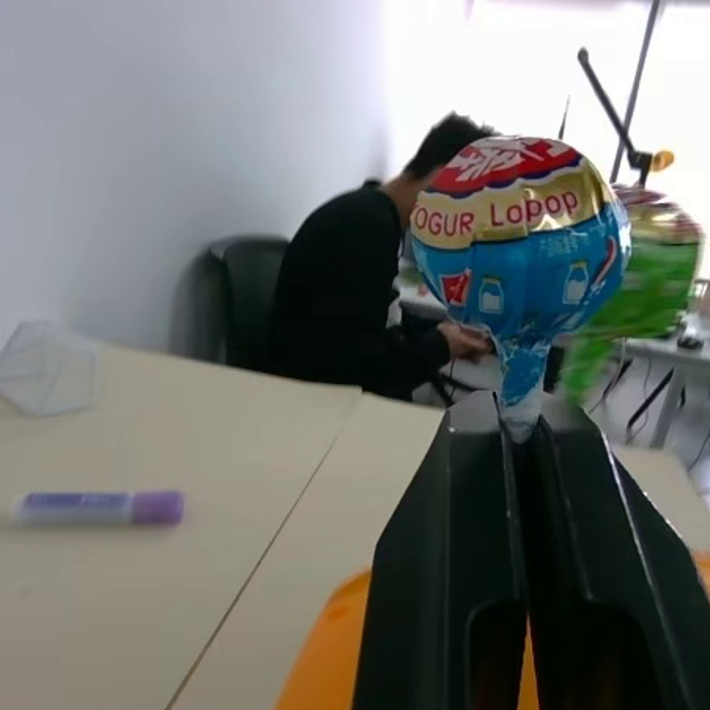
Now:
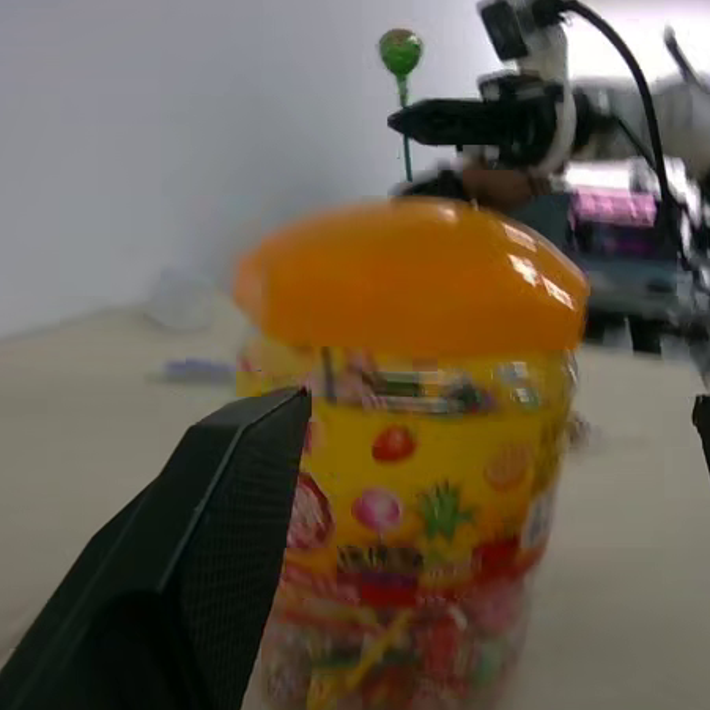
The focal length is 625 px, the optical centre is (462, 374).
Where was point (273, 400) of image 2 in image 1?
on the gripper
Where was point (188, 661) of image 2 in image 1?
on the gripper
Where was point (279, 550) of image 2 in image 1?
on the gripper
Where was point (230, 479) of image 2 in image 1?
on the gripper
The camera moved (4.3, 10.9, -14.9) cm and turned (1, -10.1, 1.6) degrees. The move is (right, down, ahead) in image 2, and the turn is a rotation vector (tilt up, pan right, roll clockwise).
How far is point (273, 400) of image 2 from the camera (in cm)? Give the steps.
Match in image 1: it moves with the camera, so can't triangulate
Depth by eye ~ 9.1 cm
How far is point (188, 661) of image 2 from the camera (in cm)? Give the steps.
Match in image 1: it moves with the camera, so can't triangulate
Depth by eye ~ 6.0 cm
